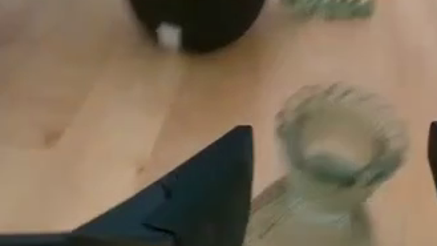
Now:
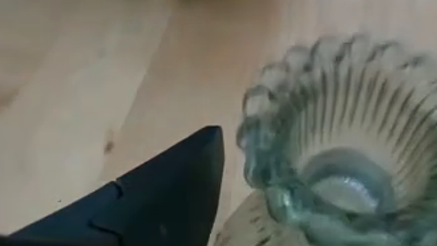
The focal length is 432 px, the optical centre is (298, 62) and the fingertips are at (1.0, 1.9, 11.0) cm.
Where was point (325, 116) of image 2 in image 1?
[318, 132]
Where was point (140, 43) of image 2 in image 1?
[159, 93]
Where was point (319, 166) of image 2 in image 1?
[314, 163]
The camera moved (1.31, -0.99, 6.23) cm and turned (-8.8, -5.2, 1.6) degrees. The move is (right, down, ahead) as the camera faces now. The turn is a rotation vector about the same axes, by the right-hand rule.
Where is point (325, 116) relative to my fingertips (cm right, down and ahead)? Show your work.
Same point in image 1: (318, 132)
Lens distortion: small
With the camera's turn undone = (318, 132) rotated by (8.8, 5.2, -1.6) degrees = (358, 64)
Parallax in y = 64 - 116 = -52 px
Pixels from centre = 64 - 62 = 2 px
Depth = (focal length * move down - pixels from centre * move ahead) / parallax = (432 * (-0.99) - 2 * 6.23) / (-52) = (-427.68 - 12.46) / (-52) = -440.14 / (-52) = 8.5 cm
Right of the camera = (x - centre x) * depth / focal length = (325 - 298) * 8.5 / 432 = 0.5 cm
Down from the camera = (y - centre y) * depth / focal length = (116 - 62) * 8.5 / 432 = 1.1 cm
Offset = (right, down, depth) - fingertips = (0.5, 1.1, 8.5) - (1.0, 1.9, 11.0) = (-0.5, -0.8, -2.5) cm
Would the fingertips close on that exact spot? maybe
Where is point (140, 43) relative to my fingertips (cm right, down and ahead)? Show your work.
Same point in image 1: (159, 93)
Lens distortion: small
With the camera's turn undone = (159, 93) rotated by (8.8, 5.2, -1.6) degrees = (201, 30)
Parallax in x = 201 - 140 = 61 px
Pixels from centre = 201 - 298 = -97 px
Depth = (focal length * move right - pixels from centre * move ahead) / parallax = (432 * 1.31 - (-97) * 6.23) / 61 = (565.92 - (-604.31)) / 61 = 1170.23 / 61 = 19.2 cm
Right of the camera = (x - centre x) * depth / focal length = (140 - 298) * 19.2 / 432 = -7.0 cm
Down from the camera = (y - centre y) * depth / focal length = (43 - 62) * 19.2 / 432 = -0.8 cm
Offset = (right, down, depth) - fingertips = (-7.0, -0.8, 19.2) - (1.0, 1.9, 11.0) = (-8.0, -2.7, 8.2) cm
Would the fingertips close on that exact spot? no
